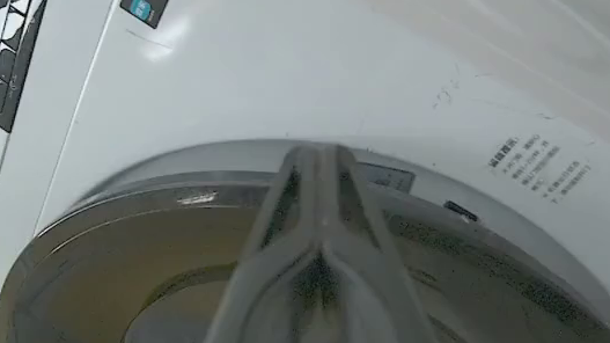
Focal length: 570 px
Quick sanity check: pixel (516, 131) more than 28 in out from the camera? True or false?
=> False.
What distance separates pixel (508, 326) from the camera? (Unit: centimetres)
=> 31.4
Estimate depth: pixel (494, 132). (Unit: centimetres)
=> 30.6
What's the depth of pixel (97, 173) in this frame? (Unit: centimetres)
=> 39.2
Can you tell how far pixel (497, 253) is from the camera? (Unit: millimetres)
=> 285
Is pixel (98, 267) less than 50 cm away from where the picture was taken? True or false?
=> True.
